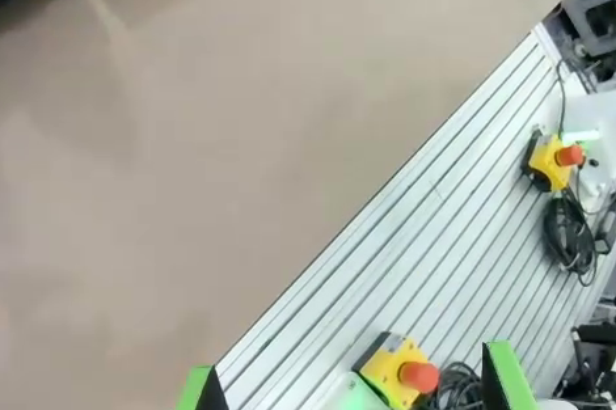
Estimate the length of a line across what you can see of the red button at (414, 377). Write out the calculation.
True size ~ 4.9 cm
Opposite edges: (398, 376), (437, 379)
Size in pixels = sqrt((437 - 398)**2 + (379 - 376)**2) = 39 px
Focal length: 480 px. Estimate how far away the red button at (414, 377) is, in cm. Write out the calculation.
Depth = focal length * true size / size in pixels = 480 * 4.9 / 39 = 60.3 cm
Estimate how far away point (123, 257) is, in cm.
35.3
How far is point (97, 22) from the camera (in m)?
0.342
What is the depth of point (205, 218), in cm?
39.2
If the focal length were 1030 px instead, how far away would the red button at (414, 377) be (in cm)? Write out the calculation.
Depth = focal length * true size / size in pixels = 1030 * 4.9 / 39 = 129.4 cm
